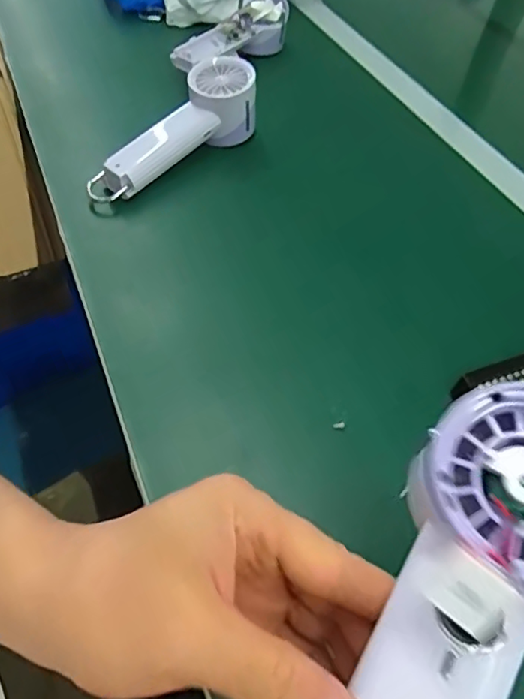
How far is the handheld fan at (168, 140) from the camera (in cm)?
52.6
